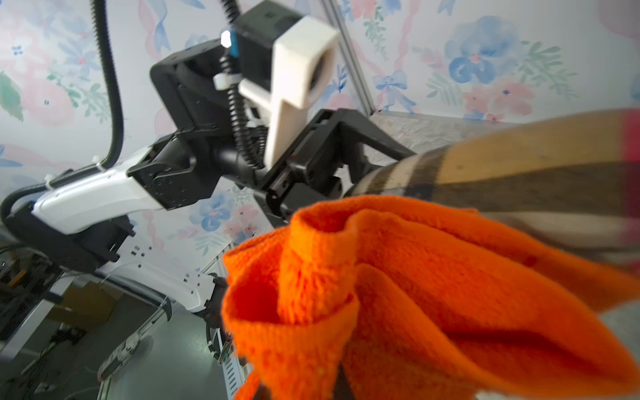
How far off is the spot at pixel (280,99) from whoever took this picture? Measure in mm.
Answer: 115
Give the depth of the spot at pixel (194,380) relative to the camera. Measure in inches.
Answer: 21.6
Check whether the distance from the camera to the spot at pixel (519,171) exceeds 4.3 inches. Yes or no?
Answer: No.
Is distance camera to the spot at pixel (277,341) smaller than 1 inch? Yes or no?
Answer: No.
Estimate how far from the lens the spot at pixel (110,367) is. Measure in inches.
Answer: 27.8
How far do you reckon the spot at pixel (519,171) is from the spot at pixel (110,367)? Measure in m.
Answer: 1.061
